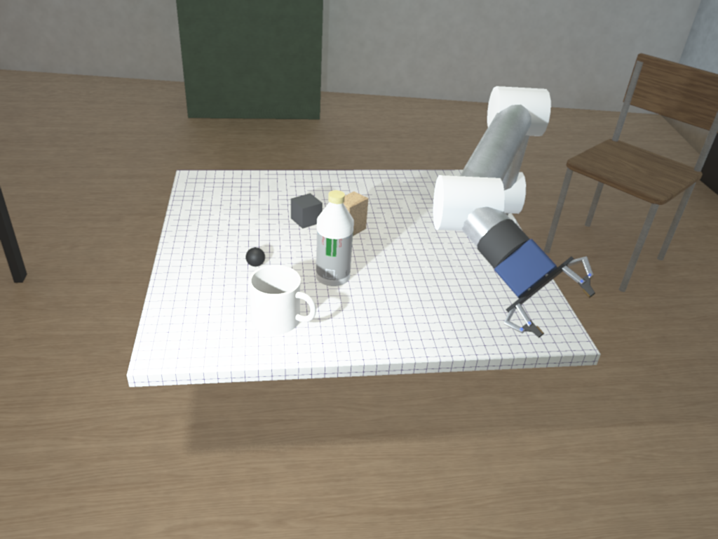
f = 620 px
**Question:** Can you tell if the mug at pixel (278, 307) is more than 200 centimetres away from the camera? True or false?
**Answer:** false

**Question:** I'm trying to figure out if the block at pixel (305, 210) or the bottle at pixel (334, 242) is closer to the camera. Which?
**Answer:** the bottle

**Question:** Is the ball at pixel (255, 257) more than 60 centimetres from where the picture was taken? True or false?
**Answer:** true

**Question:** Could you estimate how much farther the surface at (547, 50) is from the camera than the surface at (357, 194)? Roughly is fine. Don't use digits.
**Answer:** two hundred eighty-nine centimetres

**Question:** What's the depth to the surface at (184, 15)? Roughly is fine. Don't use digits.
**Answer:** three hundred fifty-six centimetres

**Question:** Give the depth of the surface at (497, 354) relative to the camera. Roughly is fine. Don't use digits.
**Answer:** one hundred nine centimetres

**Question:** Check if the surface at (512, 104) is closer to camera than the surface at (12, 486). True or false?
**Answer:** true

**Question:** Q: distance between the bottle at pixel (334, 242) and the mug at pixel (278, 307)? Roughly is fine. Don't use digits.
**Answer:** eighteen centimetres

